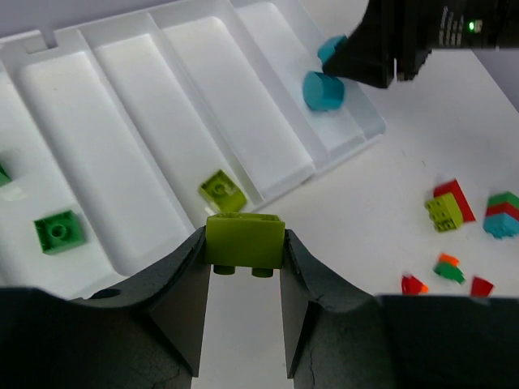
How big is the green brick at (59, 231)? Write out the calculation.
Actual span ≈ 3.5 cm
Edge pixels: (54, 215), (65, 250)
Apparent span = √((65 - 54)² + (250 - 215)²) = 37 px
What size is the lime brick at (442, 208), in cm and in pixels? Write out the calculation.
Actual span ≈ 4.6 cm
Edge pixels: (437, 196), (452, 229)
Apparent span = √((452 - 437)² + (229 - 196)²) = 36 px
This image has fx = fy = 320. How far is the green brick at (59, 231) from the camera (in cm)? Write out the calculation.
Depth = focal length × actual span / apparent span = 320 × 3.5 / 37 = 30.3 cm
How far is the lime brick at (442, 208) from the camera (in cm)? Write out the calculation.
Depth = focal length × actual span / apparent span = 320 × 4.6 / 36 = 40.9 cm
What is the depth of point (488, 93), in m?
0.562
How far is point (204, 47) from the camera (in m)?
0.413
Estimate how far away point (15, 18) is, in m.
0.298
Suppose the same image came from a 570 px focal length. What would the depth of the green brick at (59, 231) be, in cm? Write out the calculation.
Depth = focal length × actual span / apparent span = 570 × 3.5 / 37 = 53.9 cm
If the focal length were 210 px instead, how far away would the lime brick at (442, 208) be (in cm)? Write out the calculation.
Depth = focal length × actual span / apparent span = 210 × 4.6 / 36 = 26.8 cm
